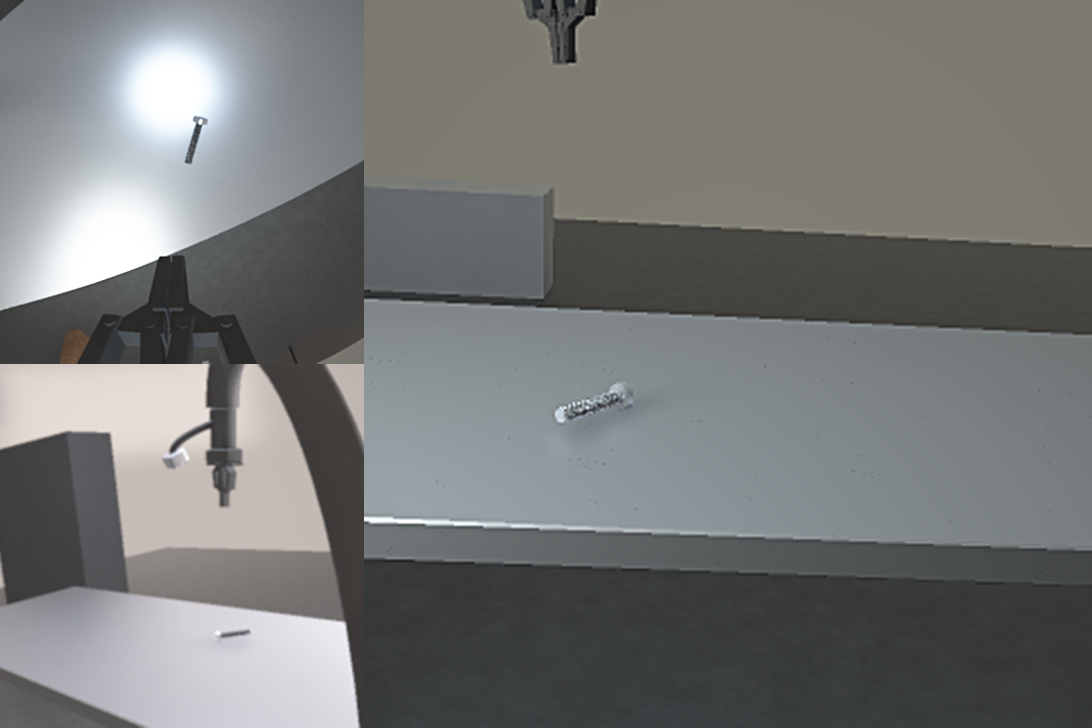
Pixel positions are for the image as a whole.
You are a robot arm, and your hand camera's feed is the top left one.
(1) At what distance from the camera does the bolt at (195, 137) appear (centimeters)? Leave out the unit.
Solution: 35.3
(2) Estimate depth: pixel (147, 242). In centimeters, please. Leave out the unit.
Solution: 45.2
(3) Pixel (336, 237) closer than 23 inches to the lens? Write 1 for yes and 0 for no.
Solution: 0
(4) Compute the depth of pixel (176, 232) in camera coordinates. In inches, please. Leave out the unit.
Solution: 17.6
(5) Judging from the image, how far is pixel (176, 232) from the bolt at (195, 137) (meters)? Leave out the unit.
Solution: 0.189
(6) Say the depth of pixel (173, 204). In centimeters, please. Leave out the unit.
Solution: 41.9
